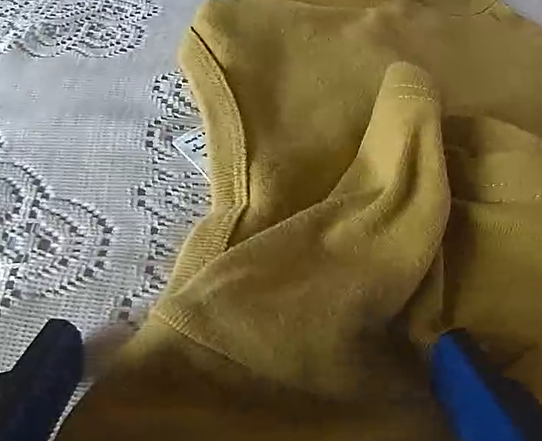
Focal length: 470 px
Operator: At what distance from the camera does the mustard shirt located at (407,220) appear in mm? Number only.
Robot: 124
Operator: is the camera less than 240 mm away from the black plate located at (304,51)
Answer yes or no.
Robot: can't see any black plate
